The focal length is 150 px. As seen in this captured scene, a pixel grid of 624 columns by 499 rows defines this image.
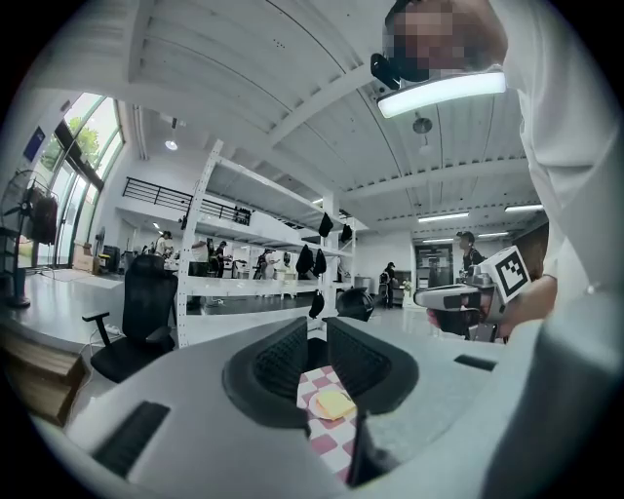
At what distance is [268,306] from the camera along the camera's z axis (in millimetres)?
3079

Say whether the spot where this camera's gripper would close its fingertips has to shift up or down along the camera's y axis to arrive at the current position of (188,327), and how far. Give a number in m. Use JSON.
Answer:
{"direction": "down", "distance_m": 0.534}

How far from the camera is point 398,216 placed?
405.9 cm

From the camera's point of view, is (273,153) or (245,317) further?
(273,153)

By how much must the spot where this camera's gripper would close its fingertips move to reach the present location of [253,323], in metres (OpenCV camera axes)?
(-0.566, 0.639, 1.082)

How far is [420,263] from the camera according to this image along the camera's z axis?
470.9 centimetres

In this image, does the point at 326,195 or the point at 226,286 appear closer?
the point at 226,286

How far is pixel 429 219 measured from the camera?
9.723 ft

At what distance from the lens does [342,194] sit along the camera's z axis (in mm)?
2959

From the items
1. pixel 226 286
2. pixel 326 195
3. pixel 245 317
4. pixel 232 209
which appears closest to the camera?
pixel 226 286

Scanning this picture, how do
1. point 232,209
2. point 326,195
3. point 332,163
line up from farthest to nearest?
point 232,209, point 326,195, point 332,163

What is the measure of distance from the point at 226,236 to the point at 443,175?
3.126 meters

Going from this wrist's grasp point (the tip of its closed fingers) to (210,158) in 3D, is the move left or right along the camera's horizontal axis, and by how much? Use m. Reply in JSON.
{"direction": "left", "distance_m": 0.668}

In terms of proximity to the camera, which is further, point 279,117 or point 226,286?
point 279,117

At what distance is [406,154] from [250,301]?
4.203 m

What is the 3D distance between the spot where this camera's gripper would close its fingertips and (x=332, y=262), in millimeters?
2283

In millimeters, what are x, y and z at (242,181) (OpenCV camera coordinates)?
(-579, -529, 1053)

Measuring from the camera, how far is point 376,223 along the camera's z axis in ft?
14.620

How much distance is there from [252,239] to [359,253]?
179.18 inches

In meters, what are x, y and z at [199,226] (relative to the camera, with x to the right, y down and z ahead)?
(-0.853, -0.154, 0.922)

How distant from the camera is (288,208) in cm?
156.8

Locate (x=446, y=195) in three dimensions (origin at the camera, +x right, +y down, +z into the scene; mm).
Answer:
(2886, -1141, 2474)

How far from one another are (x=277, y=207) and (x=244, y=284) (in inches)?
34.63

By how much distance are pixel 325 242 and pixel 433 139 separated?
219.7 cm

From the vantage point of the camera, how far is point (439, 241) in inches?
177.79

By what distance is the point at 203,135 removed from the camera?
11.073ft

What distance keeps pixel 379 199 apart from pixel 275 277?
3417 mm
